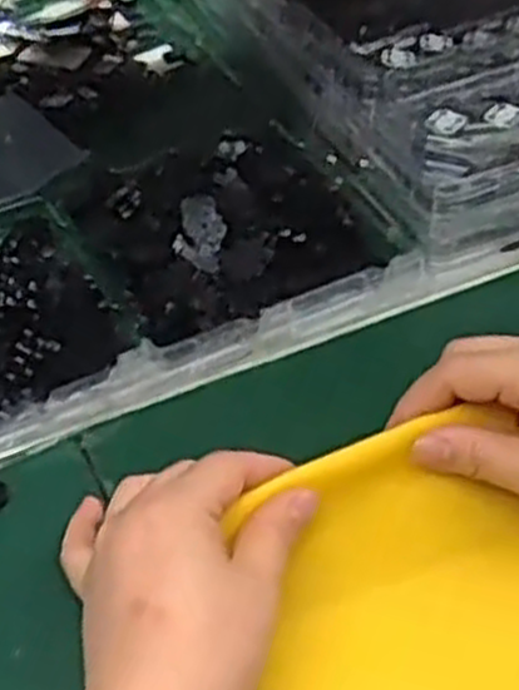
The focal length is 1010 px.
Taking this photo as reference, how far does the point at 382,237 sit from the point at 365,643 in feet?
0.841

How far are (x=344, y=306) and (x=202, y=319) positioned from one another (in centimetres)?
8.1

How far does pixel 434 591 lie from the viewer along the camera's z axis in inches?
16.73

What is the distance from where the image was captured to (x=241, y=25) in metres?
0.713

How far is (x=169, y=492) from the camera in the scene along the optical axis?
0.373 metres

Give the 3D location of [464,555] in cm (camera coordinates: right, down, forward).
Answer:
(8.9, 9.1, 43.2)

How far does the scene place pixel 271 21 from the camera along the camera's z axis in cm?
68.9

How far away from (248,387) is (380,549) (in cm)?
13.3

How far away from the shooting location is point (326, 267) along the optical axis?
21.84 inches

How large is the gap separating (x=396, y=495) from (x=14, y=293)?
0.752 ft

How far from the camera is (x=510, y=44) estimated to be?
0.632 metres

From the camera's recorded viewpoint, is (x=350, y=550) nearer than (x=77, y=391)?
Yes

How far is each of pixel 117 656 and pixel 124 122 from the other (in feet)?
1.412

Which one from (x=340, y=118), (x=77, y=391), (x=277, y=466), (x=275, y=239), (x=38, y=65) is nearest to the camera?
(x=277, y=466)

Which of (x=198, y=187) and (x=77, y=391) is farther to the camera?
(x=198, y=187)

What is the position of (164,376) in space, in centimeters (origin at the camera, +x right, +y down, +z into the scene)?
(-4.9, 1.6, 52.4)

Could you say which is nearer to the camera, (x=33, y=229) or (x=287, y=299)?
(x=287, y=299)

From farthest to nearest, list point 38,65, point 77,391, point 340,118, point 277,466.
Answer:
point 38,65 > point 340,118 > point 77,391 > point 277,466

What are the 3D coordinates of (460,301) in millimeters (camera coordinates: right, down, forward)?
(111, -24, 552)

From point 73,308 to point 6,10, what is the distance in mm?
362

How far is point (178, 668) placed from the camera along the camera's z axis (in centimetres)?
34.0

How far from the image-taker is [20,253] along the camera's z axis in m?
0.580

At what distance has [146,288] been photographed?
54.5cm
